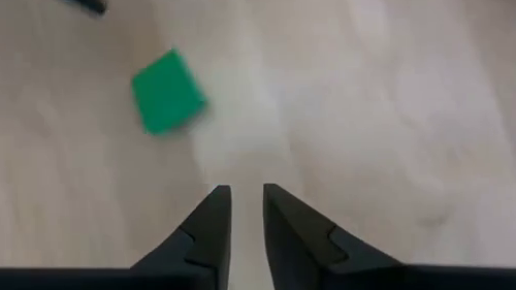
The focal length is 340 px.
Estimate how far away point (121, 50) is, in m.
0.183
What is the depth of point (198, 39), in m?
0.176
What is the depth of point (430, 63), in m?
0.157
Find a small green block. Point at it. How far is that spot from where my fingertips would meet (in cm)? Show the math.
Where the fingertips would meet: at (246, 198), depth ≈ 10.9 cm
Small green block: at (169, 97), depth ≈ 15.9 cm
Ahead = object depth − fingertip depth = 15.9 − 10.9 = 5.0 cm
Right of the fingertips ≈ -3.1 cm
Down from the fingertips ≈ -3.9 cm
Distance = √(ahead² + right² + down²) = √(5.0² + (-3.1)² + (-3.9)²) = 7.1 cm
